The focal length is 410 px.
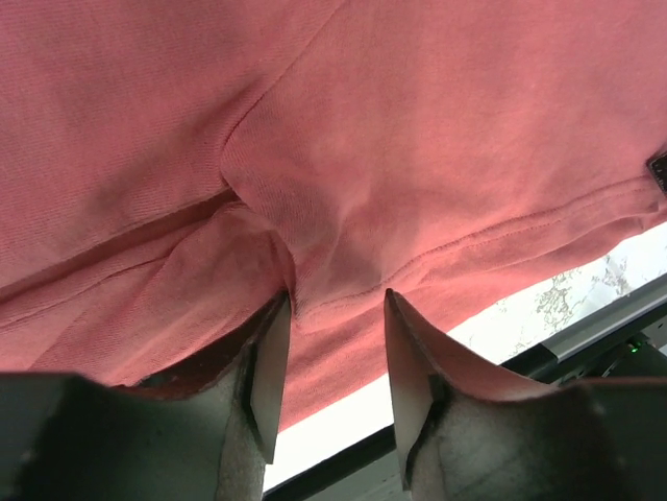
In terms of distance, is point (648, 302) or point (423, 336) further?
point (648, 302)

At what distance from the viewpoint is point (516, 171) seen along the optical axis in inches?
6.52

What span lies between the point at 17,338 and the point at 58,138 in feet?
0.196

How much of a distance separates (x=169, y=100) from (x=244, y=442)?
8.0 cm

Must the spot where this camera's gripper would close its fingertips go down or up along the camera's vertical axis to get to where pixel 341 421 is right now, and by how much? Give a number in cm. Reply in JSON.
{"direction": "down", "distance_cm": 7.6}

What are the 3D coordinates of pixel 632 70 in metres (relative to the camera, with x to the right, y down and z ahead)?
(0.120, -0.074, 0.166)

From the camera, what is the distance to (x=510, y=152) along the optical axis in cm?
15.9

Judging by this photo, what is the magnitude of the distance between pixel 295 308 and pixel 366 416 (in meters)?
0.122

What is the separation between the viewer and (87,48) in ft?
0.289

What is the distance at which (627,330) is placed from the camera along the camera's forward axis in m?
0.350

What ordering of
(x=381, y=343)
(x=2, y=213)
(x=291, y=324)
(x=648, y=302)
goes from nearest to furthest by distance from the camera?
(x=2, y=213), (x=291, y=324), (x=381, y=343), (x=648, y=302)

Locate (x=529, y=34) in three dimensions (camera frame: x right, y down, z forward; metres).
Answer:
(0.064, -0.073, 0.136)

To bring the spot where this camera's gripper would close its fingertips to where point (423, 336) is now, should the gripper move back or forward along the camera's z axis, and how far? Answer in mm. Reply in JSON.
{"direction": "back", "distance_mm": 48}

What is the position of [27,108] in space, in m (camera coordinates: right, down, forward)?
(-0.069, -0.032, 0.089)

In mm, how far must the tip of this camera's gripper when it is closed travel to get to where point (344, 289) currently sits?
7

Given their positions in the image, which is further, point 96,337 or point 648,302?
point 648,302

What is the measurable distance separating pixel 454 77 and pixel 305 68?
0.174 ft

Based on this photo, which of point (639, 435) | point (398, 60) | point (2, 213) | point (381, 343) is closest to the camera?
point (639, 435)

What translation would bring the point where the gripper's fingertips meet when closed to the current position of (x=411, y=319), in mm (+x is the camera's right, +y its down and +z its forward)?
(22, 0, -35)

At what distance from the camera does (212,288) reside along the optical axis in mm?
131

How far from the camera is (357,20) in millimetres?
109

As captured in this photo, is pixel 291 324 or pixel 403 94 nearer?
pixel 403 94

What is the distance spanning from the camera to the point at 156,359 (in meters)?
0.142

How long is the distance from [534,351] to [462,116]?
229 millimetres

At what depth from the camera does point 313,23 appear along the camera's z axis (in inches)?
4.10

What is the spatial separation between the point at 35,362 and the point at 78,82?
8.4 cm

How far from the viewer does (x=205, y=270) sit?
12.6cm
